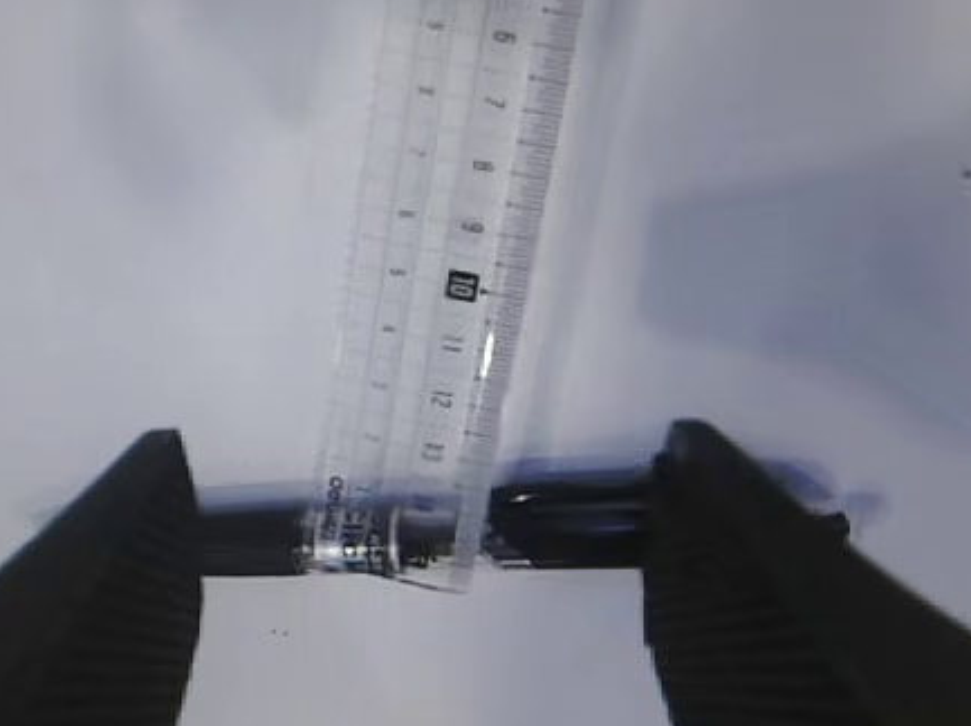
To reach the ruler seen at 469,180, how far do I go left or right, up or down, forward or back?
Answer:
right: 11 mm, then up: 6 mm, then forward: 65 mm
